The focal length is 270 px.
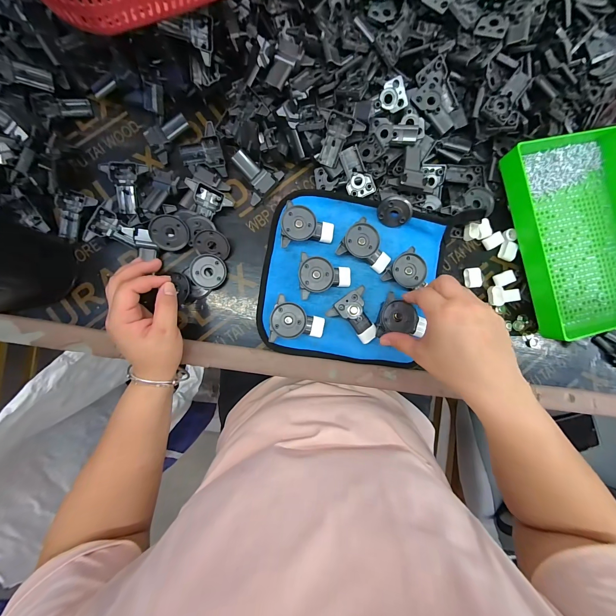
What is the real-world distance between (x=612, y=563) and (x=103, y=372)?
2.192 feet

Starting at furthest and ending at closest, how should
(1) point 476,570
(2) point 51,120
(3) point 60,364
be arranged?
(3) point 60,364 > (2) point 51,120 > (1) point 476,570

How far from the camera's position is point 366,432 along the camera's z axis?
29.6 centimetres

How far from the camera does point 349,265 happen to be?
0.36 m

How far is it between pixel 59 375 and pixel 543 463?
599 mm

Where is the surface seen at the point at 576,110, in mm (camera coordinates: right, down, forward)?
(348, -257, 350)

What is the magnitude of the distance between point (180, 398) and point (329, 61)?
0.53 metres

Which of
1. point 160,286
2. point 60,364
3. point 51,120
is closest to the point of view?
point 160,286

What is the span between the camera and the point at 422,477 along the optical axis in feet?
0.84

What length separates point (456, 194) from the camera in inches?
14.22

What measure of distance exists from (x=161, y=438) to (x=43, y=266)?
0.25 m

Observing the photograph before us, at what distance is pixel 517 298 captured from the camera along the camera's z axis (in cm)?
35.1

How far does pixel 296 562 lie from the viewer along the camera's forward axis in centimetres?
18.7

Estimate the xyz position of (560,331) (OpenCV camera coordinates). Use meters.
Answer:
(0.297, 0.028, 0.318)

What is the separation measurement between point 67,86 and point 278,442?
49.7cm

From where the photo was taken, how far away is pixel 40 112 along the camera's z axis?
0.33 m

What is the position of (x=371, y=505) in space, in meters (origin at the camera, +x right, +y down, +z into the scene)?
(0.050, 0.157, 0.215)

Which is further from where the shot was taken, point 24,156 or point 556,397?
point 556,397

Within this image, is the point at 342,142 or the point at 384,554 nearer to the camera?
the point at 384,554

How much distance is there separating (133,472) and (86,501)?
0.153 feet

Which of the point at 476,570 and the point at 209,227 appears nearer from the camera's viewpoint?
the point at 476,570

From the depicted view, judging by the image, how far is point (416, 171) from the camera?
341mm

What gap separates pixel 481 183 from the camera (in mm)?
366
